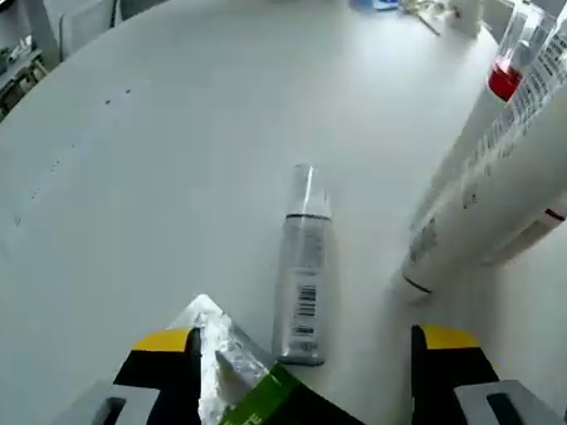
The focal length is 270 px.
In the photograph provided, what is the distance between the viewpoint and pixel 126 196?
0.667ft

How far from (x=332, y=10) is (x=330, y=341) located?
629 mm

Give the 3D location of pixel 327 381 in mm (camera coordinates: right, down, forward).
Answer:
(24, 96, 128)

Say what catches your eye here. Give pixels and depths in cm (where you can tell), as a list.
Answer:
- green-labelled tube [272,416]: 11.6 cm
- clear slim bottle [303,278]

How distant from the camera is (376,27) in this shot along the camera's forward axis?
410 millimetres

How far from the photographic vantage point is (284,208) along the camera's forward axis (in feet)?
0.626

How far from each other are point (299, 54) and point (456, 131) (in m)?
0.229

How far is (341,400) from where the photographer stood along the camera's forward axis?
0.398 ft

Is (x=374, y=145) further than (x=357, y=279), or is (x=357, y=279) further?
(x=374, y=145)

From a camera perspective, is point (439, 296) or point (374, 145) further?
point (374, 145)

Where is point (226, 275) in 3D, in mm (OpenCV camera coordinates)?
(-37, 41, 165)

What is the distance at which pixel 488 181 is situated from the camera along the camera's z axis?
0.062 m

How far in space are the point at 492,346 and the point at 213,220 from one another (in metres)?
0.223

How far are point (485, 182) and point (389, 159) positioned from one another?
15.9 centimetres

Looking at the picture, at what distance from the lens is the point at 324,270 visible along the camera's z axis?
14.0 centimetres

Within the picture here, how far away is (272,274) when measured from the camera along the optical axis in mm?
165

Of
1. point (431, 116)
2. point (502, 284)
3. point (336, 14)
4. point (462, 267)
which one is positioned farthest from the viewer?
point (336, 14)

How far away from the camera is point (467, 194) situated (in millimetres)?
73
